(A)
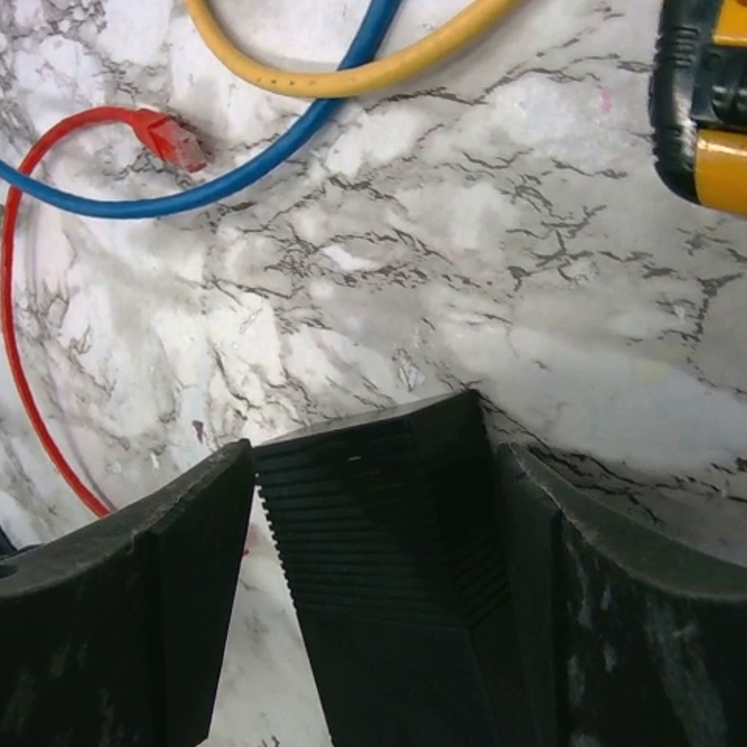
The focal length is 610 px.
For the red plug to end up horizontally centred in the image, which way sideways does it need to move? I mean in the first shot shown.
right

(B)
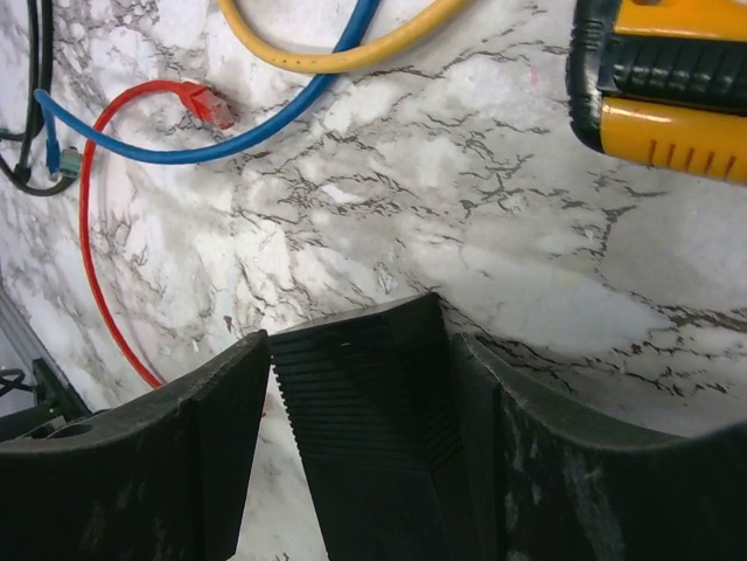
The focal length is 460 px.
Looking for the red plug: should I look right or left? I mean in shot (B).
left

